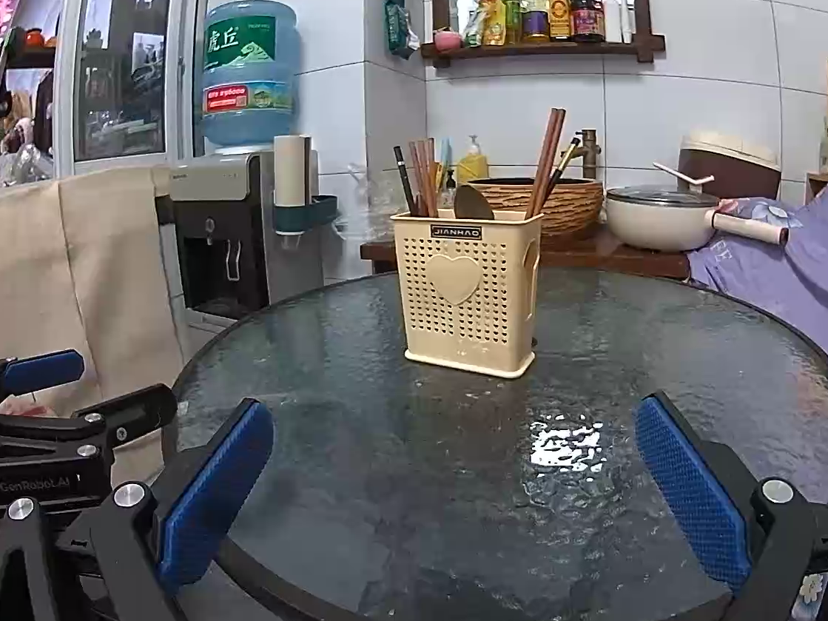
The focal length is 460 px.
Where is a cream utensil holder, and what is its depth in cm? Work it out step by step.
Pixel: (469, 300)
Edges: (400, 295), (537, 296)
Size in the image = √((537 - 400)² + (296 - 295)²) = 137 px
Actual size ≈ 13.9 cm
Distance from the camera = focal length × actual size / size in the image = 460 × 13.9 / 137 = 46.7 cm
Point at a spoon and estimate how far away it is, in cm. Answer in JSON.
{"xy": [471, 203], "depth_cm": 44.1}
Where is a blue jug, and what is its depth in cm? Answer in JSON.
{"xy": [249, 73], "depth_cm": 96.6}
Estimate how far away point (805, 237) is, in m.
0.736
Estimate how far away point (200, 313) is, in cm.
109.6
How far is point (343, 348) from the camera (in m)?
0.520
